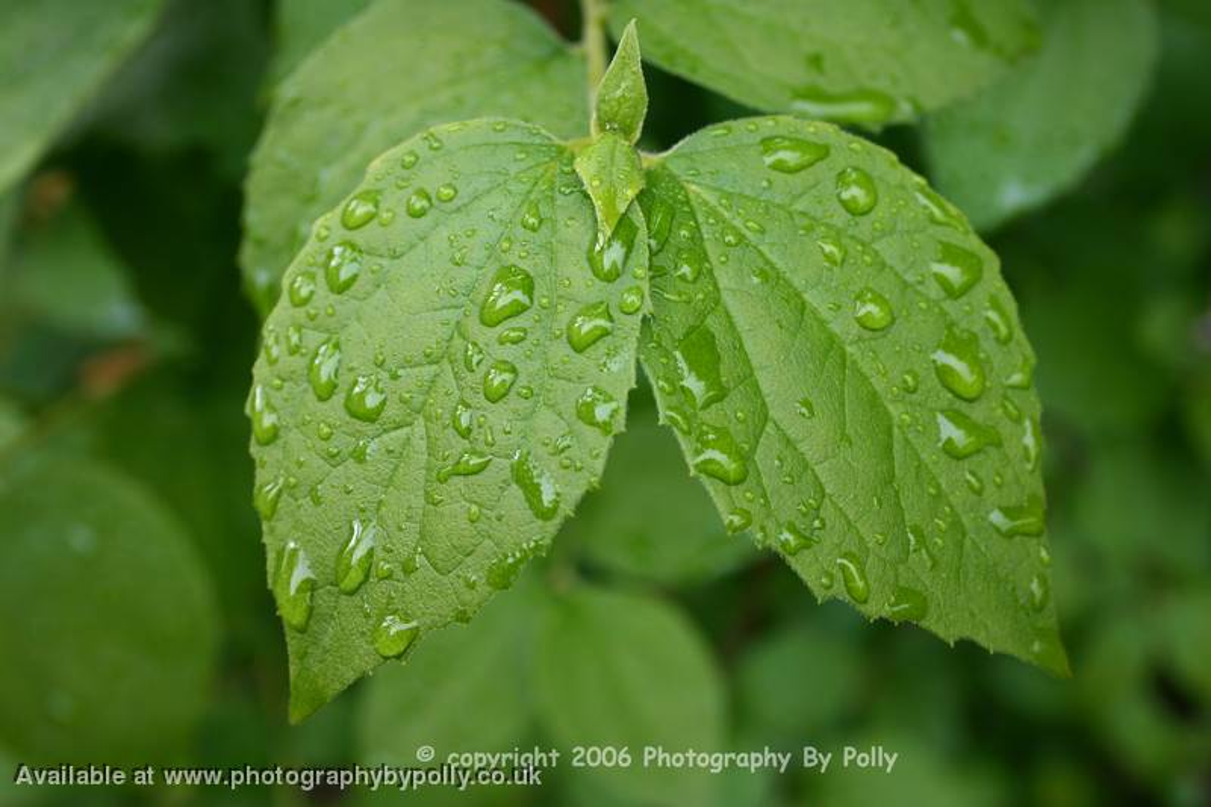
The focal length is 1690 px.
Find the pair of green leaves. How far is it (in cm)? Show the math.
Location: (733, 344)
Opposite edges: (255, 380), (1030, 374)
Span in the image = √((1030 − 255)² + (380 − 374)²) = 775 px
True span ≈ 7.2 cm
Depth = focal length × true span / span in the image = 1690 × 7.2 / 775 = 15.7 cm
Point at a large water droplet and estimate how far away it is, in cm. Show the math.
Location: (845, 105)
Opposite edges: (790, 102), (899, 108)
Span in the image = √((899 − 790)² + (108 − 102)²) = 109 px
True span ≈ 1.2 cm
Depth = focal length × true span / span in the image = 1690 × 1.2 / 109 = 18.6 cm
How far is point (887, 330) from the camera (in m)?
0.161
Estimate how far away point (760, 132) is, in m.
0.169
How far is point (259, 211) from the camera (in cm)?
18.7
